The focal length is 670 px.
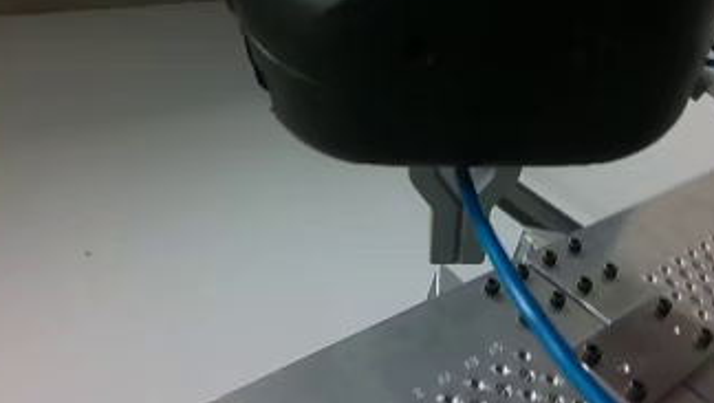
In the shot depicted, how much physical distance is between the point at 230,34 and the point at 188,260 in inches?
48.38

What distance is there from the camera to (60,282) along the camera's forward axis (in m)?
1.30

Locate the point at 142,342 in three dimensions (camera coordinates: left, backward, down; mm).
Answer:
(381, -1226, 252)

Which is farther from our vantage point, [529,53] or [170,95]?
[170,95]

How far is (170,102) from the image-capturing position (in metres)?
1.94

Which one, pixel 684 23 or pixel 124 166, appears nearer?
pixel 684 23

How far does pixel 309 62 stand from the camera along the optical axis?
8.0cm

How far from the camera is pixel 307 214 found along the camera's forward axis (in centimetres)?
162.3

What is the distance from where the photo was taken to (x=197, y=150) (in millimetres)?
1758

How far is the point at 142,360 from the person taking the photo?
119.7 centimetres

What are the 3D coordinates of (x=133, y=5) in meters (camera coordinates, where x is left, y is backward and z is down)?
(0.785, -2.456, -0.692)

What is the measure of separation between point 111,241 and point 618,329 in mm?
1224

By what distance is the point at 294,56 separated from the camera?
80 millimetres

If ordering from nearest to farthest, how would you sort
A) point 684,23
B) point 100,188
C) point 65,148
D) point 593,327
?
point 684,23, point 593,327, point 100,188, point 65,148

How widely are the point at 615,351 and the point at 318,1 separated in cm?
35.4

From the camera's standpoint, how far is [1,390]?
43.32 inches

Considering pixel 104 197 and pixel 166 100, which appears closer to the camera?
pixel 104 197

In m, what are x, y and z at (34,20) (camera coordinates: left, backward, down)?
(1.023, -2.237, -0.574)

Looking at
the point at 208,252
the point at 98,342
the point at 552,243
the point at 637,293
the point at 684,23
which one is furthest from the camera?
the point at 208,252

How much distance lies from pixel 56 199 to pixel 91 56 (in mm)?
745

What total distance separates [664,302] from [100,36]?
2.15m

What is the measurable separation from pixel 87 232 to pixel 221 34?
1169mm

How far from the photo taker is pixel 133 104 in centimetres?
189.7
